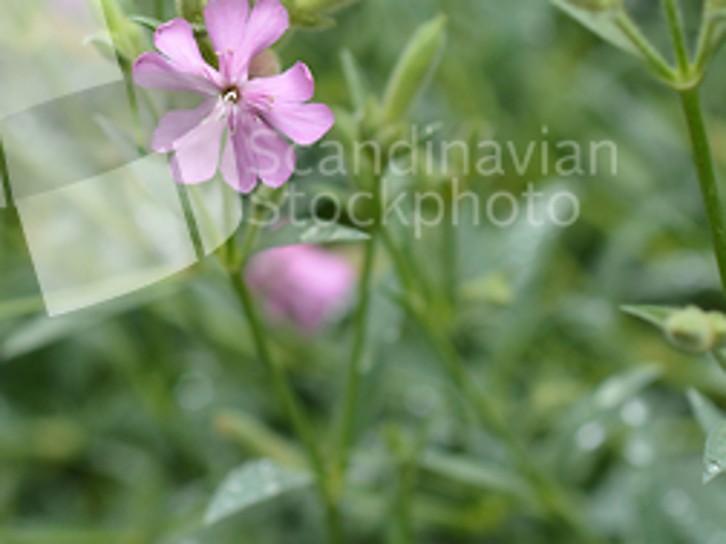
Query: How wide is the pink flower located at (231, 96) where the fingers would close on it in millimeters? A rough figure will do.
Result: Roughly 21 millimeters
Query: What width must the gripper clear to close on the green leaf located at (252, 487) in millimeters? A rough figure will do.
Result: Roughly 5 millimeters
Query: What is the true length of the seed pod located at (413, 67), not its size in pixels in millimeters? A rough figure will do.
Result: Roughly 15 millimeters
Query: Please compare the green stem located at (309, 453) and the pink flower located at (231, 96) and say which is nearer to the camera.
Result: The pink flower
